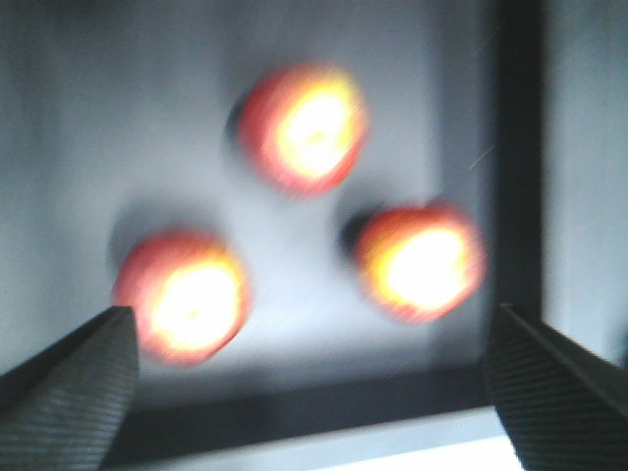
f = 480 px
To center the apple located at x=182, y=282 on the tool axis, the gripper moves 0.063 m left and 0.045 m down.
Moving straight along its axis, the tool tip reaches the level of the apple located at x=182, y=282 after 0.113 m.
